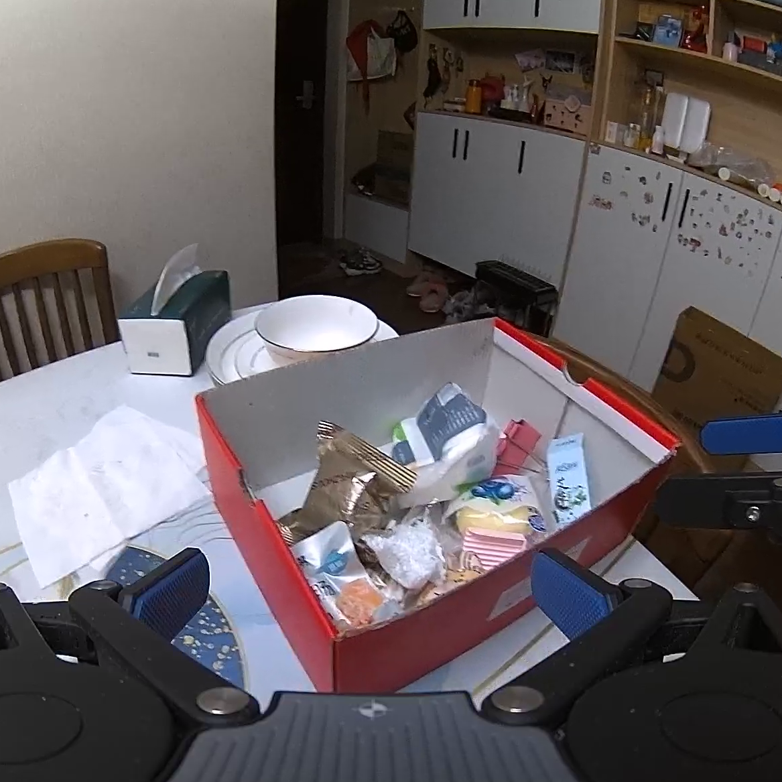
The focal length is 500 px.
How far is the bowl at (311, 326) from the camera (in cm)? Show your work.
Physical size: about 11.5 cm
Edges: (259, 336), (374, 313)
Size in the image = sqrt((374 - 259)^2 + (336 - 313)^2) = 117 px
Distance from the camera = focal length * physical size / size in the image = 500 * 11.5 / 117 = 49.1 cm
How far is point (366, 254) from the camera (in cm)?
288.9
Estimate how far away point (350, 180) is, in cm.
291.0
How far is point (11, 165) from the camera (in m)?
0.80
